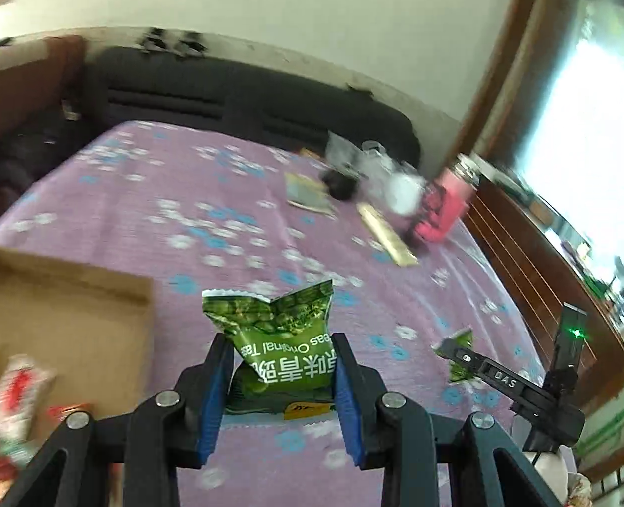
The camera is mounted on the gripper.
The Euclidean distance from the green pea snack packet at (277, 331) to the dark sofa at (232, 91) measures 1.41 metres.
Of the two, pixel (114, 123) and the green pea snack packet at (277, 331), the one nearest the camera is the green pea snack packet at (277, 331).
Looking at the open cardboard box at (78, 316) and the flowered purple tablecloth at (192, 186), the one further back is the flowered purple tablecloth.
